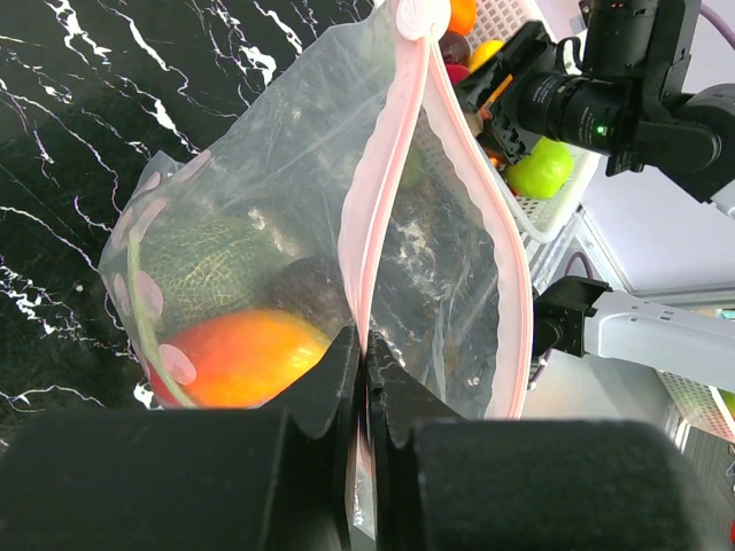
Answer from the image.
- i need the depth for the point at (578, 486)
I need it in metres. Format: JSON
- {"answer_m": 0.03}
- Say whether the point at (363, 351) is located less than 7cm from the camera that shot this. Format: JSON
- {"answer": false}
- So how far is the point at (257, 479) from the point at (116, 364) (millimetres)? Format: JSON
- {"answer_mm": 389}
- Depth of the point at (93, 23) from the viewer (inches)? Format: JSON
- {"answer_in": 15}
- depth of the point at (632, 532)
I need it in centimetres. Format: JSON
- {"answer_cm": 3}
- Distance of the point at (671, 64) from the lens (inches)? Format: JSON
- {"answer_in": 12}
